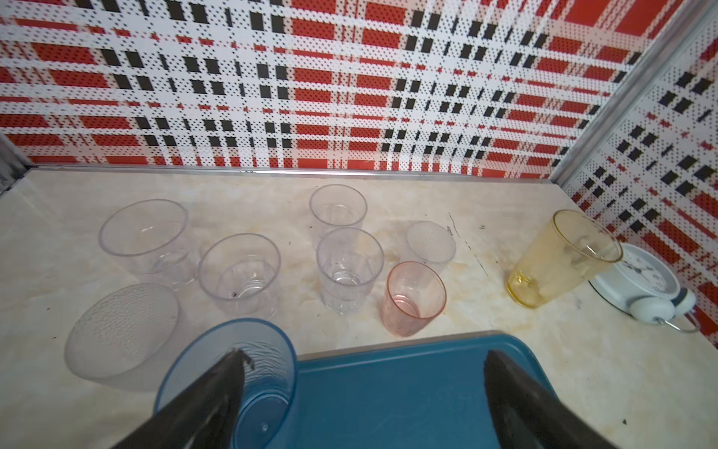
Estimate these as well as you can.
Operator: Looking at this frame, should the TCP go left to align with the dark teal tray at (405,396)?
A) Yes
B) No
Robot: B) No
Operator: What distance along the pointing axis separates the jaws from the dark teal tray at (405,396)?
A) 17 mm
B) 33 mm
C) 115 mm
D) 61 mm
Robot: C) 115 mm
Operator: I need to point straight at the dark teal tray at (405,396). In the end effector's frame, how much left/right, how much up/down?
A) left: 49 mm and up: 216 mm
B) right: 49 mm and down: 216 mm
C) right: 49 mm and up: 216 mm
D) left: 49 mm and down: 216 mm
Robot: B) right: 49 mm and down: 216 mm
